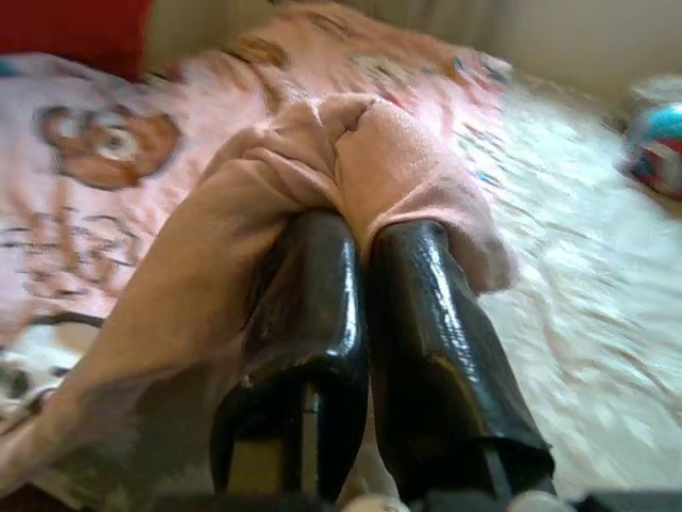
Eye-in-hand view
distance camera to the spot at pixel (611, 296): 65.2 centimeters
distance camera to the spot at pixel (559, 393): 49.2 centimeters
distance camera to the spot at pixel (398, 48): 118.1 centimeters
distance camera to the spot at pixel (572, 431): 45.6 centimeters
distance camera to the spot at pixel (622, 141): 112.4 centimeters
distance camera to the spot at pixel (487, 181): 78.7 centimeters
